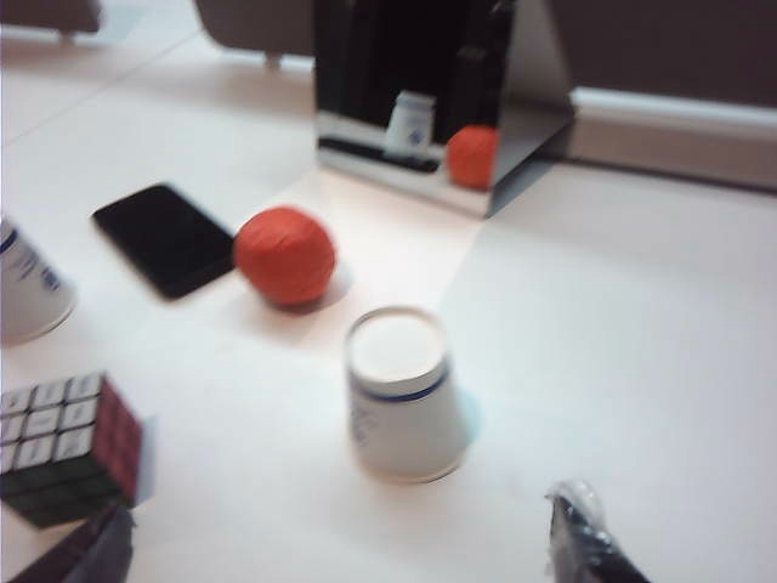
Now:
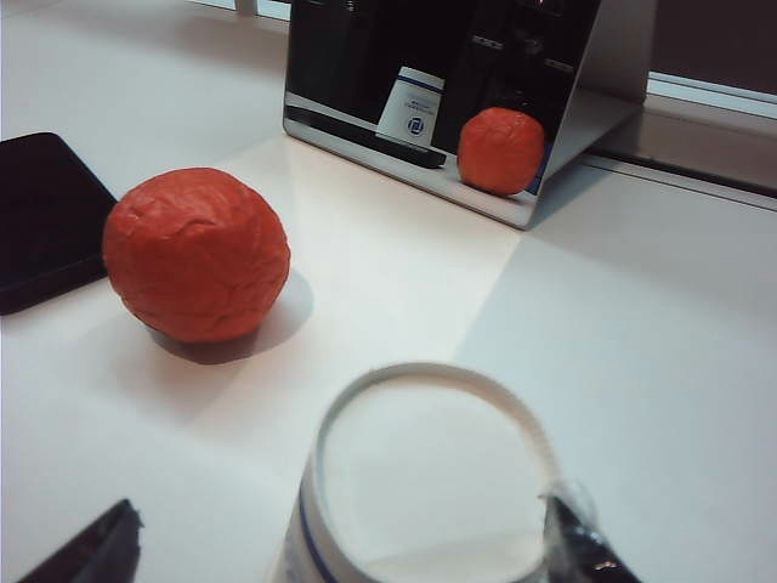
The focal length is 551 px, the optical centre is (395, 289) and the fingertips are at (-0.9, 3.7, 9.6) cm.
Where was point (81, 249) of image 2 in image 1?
[210, 258]
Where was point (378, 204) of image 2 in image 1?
[389, 208]
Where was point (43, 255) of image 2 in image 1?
[190, 263]
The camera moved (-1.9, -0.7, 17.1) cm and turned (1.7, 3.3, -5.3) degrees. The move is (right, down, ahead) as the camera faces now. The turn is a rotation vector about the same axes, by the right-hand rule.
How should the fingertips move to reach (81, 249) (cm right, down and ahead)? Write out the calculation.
Same point in image 1: (210, 258)
Lens distortion: small
Without the rotation = (210, 258) rotated by (-1.7, -3.3, 5.3) degrees = (177, 255)
Disparity in x = 177 − 81 = 96 px
Pixels from centre = 177 − 395 = -218 px
Depth = (focal length × move right − pixels from centre × move ahead) / disparity = (551 × (-1.9) − (-218) × 17.1) / 96 = (-1046.9 − (-3727.8)) / 96 = 2680.9 / 96 = 27.9 cm
Right of the camera = (x − centre x) × depth / focal length = (81 − 395) × 27.9 / 551 = -15.9 cm
Down from the camera = (y − centre y) × depth / focal length = (249 − 289) × 27.9 / 551 = -2.0 cm
From the fingertips = (right, down, depth) − fingertips = (-15.9, -2.0, 27.9) − (-0.9, 3.7, 9.6) = (-15.0, -5.7, 18.3) cm
Between the fingers? no
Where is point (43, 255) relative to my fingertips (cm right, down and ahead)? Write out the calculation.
Same point in image 1: (190, 263)
Lens distortion: small
Without the rotation = (190, 263) rotated by (-1.7, -3.3, 5.3) degrees = (156, 258)
Disparity in x = 156 − 43 = 113 px
Pixels from centre = 156 − 395 = -239 px
Depth = (focal length × move right − pixels from centre × move ahead) / disparity = (551 × (-1.9) − (-239) × 17.1) / 113 = (-1046.9 − (-4086.9)) / 113 = 3040 / 113 = 26.9 cm
Right of the camera = (x − centre x) × depth / focal length = (43 − 395) × 26.9 / 551 = -17.2 cm
Down from the camera = (y − centre y) × depth / focal length = (255 − 289) × 26.9 / 551 = -1.7 cm
From the fingertips = (right, down, depth) − fingertips = (-17.2, -1.7, 26.9) − (-0.9, 3.7, 9.6) = (-16.3, -5.4, 17.3) cm
Between the fingers? no
